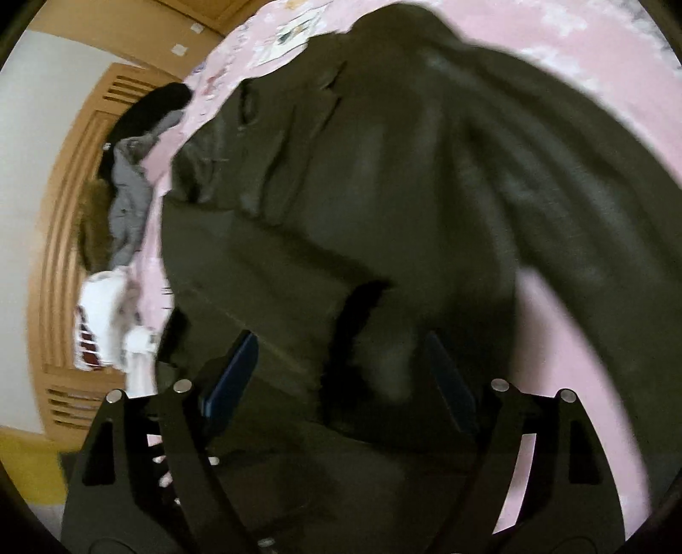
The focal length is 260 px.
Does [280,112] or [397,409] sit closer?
[397,409]

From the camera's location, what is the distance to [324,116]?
0.778 ft

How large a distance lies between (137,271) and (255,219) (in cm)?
57.0

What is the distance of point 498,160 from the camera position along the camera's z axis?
5.29 inches

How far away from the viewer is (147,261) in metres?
0.61

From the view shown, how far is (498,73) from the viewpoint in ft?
0.42

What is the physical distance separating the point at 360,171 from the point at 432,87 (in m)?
0.09

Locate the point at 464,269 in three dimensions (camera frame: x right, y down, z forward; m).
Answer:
(0.072, 0.001, 0.142)

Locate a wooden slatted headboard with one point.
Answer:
(68, 239)

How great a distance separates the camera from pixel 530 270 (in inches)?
5.00

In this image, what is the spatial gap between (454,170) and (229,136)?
0.38 m

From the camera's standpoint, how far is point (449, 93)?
0.15 meters

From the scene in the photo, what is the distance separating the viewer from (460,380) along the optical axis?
0.08m

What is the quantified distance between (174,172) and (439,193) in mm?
459

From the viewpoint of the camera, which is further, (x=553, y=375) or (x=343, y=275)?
(x=343, y=275)

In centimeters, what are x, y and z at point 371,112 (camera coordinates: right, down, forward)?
(2.5, -13.4, 19.7)

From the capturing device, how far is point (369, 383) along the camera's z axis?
17.0cm

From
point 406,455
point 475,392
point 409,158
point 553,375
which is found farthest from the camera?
point 409,158
